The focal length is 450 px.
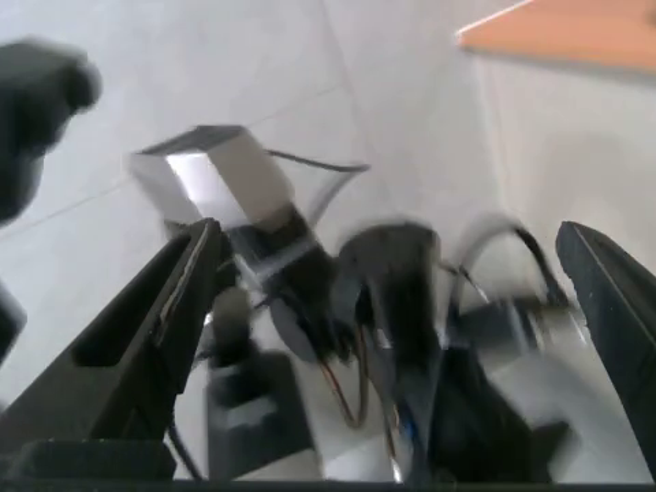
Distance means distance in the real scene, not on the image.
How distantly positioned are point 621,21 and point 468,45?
0.267 meters

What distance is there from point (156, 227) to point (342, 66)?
36.9 cm

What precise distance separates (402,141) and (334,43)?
0.608 ft

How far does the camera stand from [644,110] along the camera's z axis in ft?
1.308

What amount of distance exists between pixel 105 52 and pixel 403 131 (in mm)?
429

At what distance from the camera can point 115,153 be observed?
64.6 centimetres

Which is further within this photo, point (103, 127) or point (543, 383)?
point (543, 383)

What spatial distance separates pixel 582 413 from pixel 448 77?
717mm

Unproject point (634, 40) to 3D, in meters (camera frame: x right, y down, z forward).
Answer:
(0.268, -0.180, 0.366)

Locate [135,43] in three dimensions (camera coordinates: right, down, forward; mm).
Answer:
(-246, -262, 586)

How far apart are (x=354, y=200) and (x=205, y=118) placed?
0.268m

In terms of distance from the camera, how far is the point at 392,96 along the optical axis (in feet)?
2.215

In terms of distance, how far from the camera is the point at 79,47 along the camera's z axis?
580 mm

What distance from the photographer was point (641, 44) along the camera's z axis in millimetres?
357

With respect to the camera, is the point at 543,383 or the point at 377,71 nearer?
the point at 377,71

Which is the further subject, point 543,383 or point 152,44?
point 543,383

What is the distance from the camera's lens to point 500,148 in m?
0.706

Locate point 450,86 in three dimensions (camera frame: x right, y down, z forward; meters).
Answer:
(0.192, -0.250, 0.683)

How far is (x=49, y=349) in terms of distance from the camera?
0.761 metres

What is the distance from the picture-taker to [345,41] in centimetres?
62.6

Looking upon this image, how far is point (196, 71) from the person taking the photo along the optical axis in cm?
61.6
